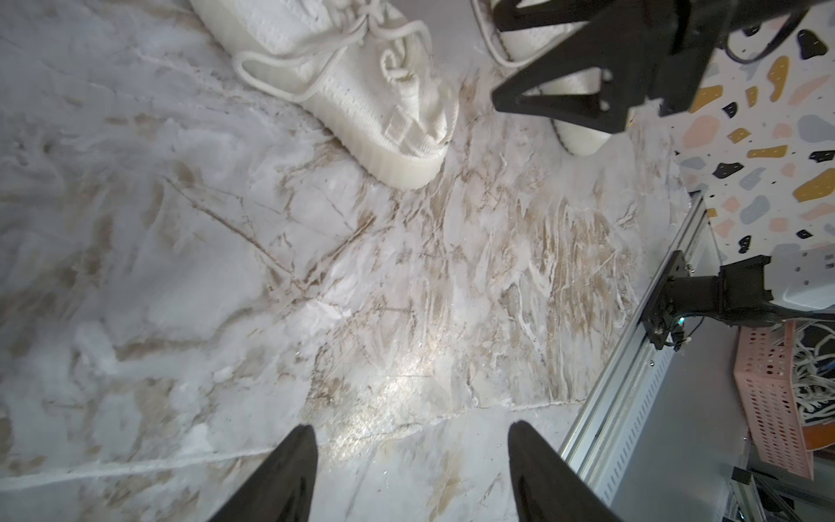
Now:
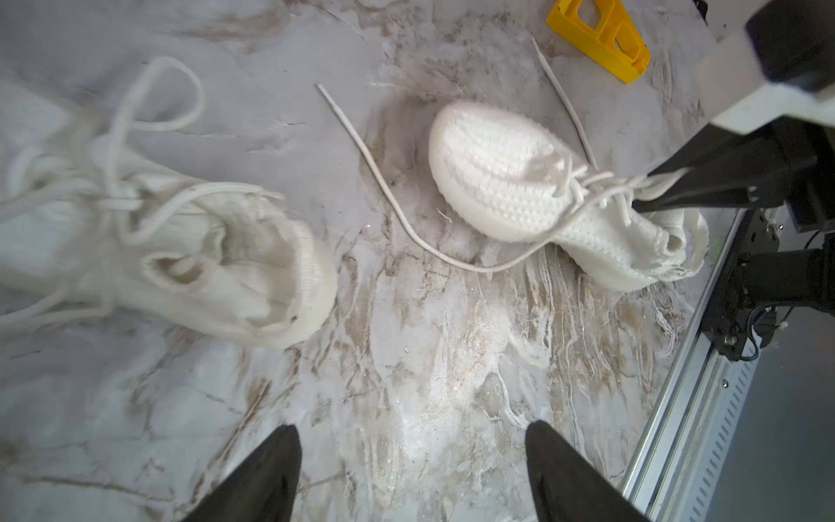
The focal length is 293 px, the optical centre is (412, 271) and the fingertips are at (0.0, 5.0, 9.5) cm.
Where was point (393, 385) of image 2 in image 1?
[453, 260]
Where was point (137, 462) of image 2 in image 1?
[274, 231]
